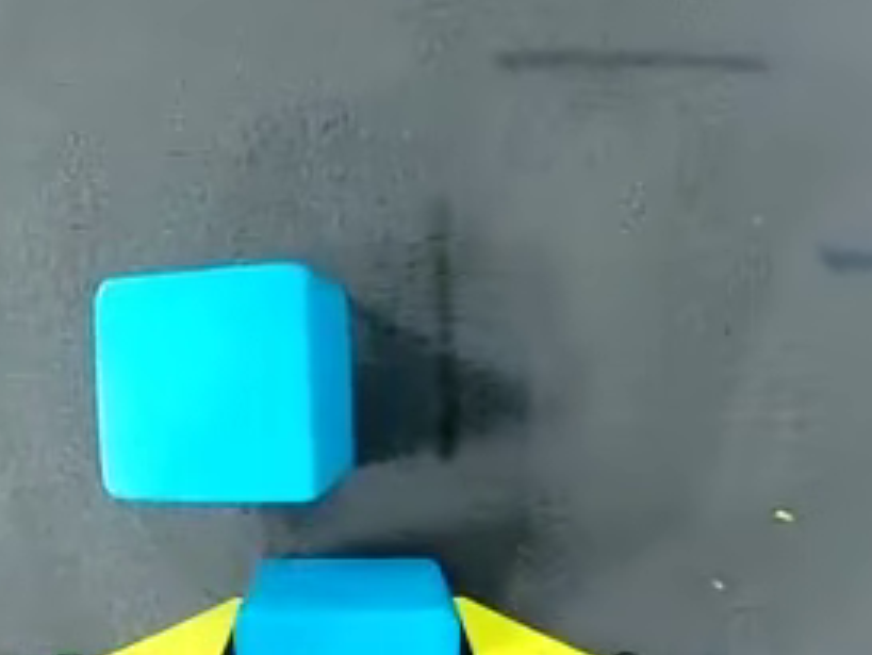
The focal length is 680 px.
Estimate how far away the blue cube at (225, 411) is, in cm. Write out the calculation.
Physical size ≈ 2.9 cm
Edges: (220, 268), (229, 501)
Size in pixels = √((229 − 220)² + (501 − 268)²) = 233 px
Depth = focal length × physical size ÷ size in pixels = 680 × 2.9 ÷ 233 = 8.5 cm
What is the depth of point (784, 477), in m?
0.10
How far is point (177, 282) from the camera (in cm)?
8.4
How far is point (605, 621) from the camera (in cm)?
10.4
